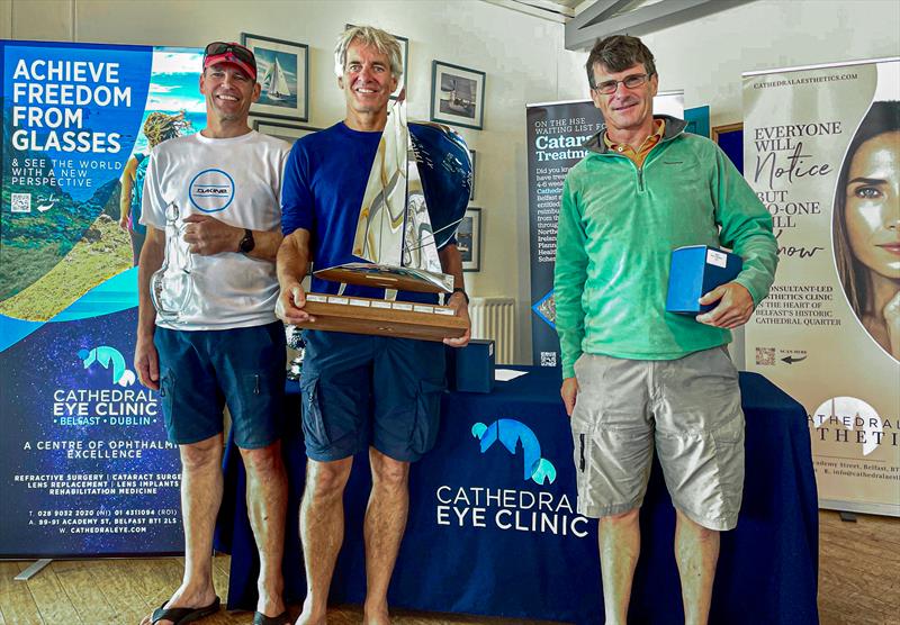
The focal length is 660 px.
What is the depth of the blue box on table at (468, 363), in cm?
187.1
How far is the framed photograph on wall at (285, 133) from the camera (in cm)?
315.2
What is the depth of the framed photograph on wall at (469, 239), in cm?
384.8
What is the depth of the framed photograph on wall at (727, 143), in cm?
358.2
